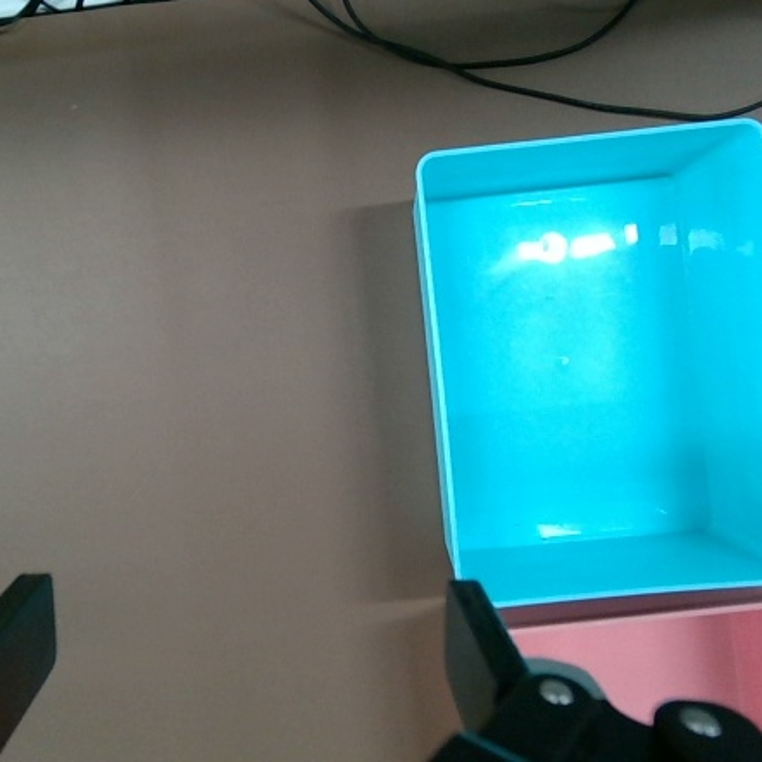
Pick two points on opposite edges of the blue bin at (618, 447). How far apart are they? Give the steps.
True span ≈ 31.8 cm
Opposite edges: (587, 136), (632, 594)
Span in the image = sqrt((632 - 587)^2 + (594 - 136)^2) = 460 px
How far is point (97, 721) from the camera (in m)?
0.573
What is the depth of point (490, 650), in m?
0.118
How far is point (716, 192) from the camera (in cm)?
50.5
